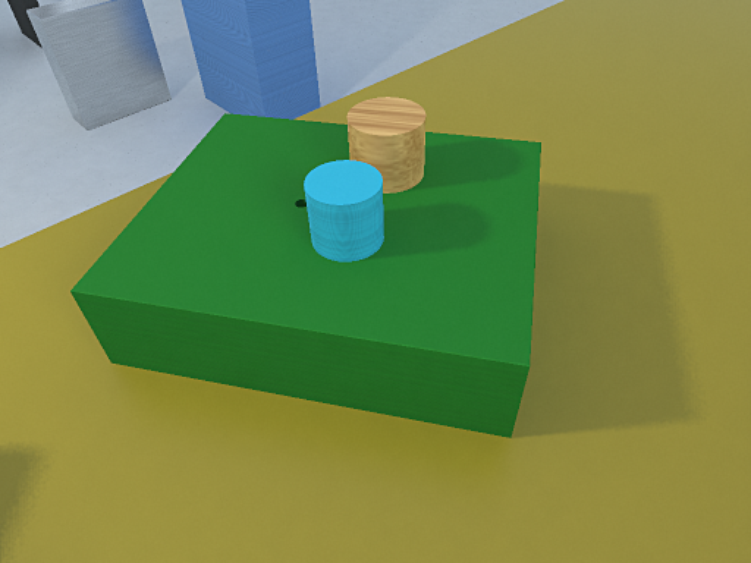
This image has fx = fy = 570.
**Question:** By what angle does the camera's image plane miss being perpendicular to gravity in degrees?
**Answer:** 46 degrees

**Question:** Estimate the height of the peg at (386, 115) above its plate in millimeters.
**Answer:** 33 millimetres

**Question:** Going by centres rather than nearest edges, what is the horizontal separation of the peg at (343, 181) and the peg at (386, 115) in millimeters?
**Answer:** 57 millimetres

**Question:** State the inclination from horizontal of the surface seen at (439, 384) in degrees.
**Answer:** 90 degrees

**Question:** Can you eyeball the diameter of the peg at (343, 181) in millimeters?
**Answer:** 34 millimetres

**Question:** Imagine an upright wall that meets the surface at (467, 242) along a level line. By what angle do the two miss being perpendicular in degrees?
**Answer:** 0 degrees

